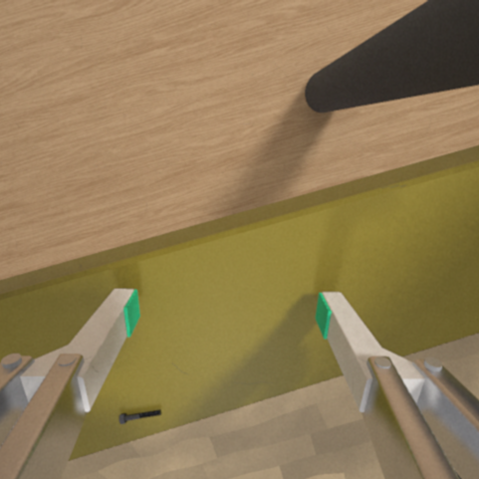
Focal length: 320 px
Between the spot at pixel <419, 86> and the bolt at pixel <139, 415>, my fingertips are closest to the bolt at pixel <139, 415>.
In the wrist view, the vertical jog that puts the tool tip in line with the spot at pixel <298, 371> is 0.045m down.
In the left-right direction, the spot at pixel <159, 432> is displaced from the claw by 0.039m to the left.
